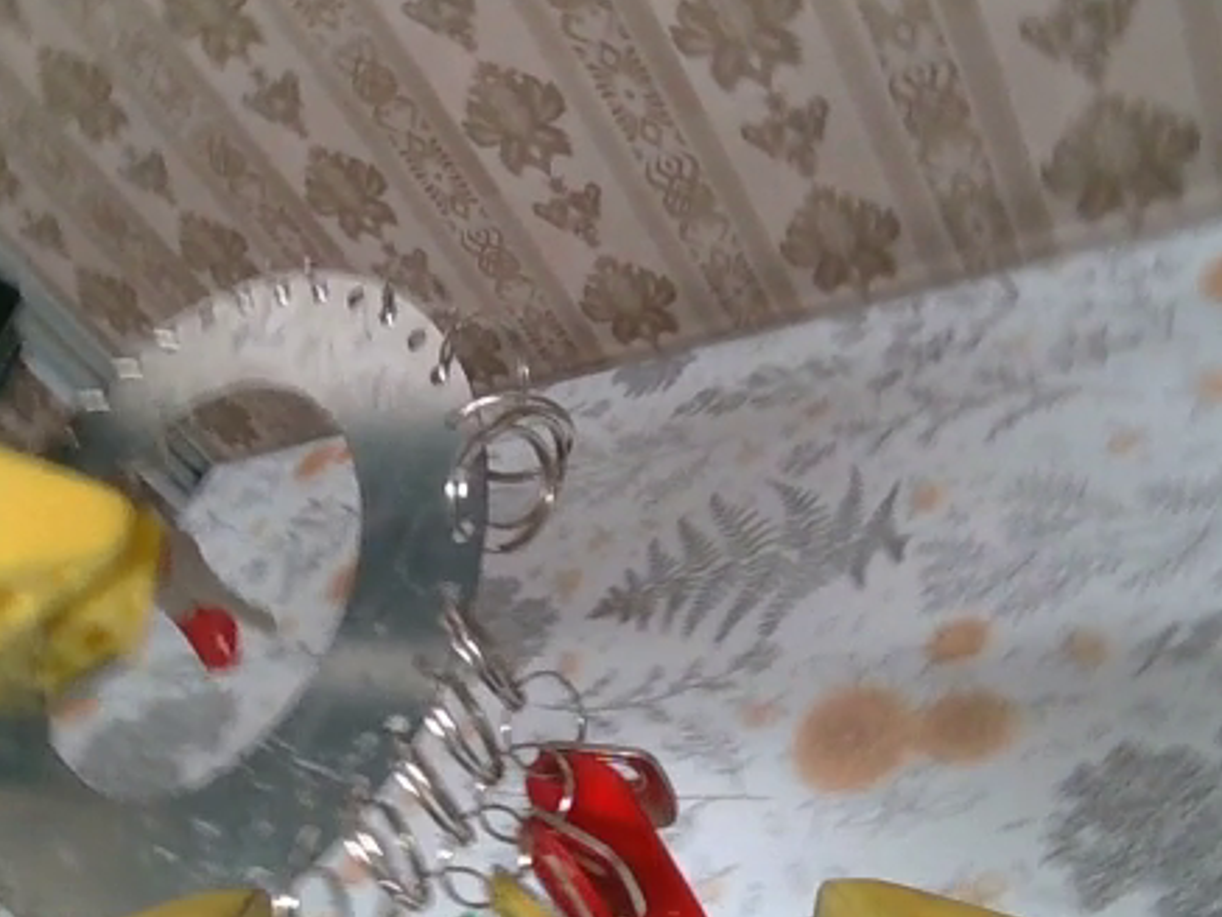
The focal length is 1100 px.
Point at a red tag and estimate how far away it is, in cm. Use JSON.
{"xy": [208, 630], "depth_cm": 27.4}
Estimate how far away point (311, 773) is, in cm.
18.0
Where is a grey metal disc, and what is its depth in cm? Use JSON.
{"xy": [79, 856], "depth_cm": 19.7}
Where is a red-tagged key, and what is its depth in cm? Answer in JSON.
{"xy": [599, 800], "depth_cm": 18.2}
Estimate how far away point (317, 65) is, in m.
0.645
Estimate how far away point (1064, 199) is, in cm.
54.8
